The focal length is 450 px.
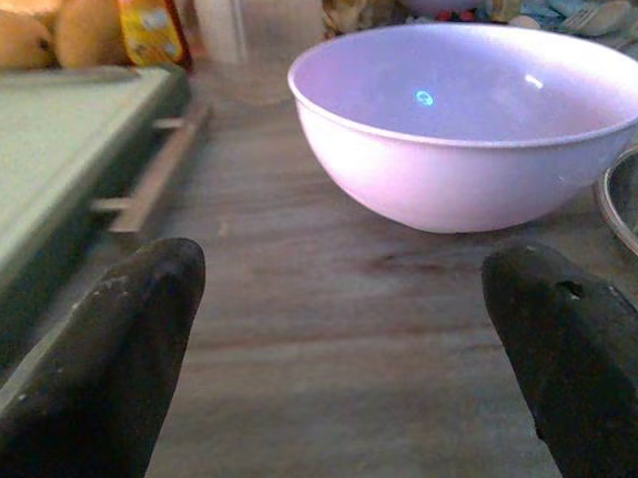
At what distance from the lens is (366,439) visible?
0.426 feet

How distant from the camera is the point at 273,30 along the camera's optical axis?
0.310m

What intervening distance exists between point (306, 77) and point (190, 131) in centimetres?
8.8

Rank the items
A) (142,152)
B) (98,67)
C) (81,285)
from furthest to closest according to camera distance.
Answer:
(98,67) → (142,152) → (81,285)

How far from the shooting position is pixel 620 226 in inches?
6.26

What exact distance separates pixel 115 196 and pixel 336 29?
0.895 feet

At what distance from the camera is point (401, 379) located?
5.68 inches

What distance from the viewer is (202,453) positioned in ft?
0.422

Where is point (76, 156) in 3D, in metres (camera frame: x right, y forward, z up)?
(-0.128, 0.233, 0.043)

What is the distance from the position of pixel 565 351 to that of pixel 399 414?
0.250ft

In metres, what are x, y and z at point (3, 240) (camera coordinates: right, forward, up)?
(-0.128, 0.178, 0.000)

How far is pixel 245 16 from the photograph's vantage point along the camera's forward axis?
0.959 ft

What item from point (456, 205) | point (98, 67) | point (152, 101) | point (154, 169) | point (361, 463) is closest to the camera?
point (361, 463)

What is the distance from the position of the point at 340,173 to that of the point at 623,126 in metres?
0.092

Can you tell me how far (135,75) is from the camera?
12.98 inches

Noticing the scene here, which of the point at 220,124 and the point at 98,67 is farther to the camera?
the point at 98,67

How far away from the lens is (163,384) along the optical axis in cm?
7.9

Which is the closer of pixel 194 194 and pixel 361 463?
pixel 361 463

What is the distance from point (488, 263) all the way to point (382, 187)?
0.065 meters

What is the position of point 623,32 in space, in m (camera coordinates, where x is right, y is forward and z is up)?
(0.286, 0.414, 0.194)

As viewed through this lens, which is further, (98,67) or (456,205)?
(98,67)

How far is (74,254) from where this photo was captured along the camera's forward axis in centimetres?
19.3

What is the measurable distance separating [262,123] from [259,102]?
0.120 feet
